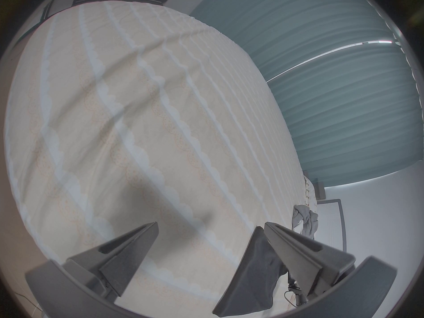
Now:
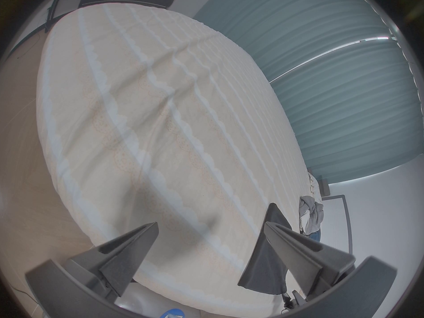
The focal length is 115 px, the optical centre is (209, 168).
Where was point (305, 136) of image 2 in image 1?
[302, 139]
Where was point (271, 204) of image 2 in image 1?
[256, 228]
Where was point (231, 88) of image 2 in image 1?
[215, 90]
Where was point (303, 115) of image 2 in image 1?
[301, 117]
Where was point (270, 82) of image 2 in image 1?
[267, 81]
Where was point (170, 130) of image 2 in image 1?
[116, 162]
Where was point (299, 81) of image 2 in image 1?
[298, 81]
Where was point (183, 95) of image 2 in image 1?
[141, 108]
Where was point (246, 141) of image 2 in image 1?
[229, 157]
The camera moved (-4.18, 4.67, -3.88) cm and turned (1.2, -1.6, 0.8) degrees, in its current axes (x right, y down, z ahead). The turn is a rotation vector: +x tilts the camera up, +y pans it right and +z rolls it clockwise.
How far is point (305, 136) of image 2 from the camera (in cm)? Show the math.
In image 1: (302, 139)
Lens distortion: too large to triangulate
Depth by eye ≈ 122.8 cm
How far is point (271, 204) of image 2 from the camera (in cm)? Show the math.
In image 1: (256, 228)
Lens distortion: too large to triangulate
Depth by eye ≈ 26.5 cm
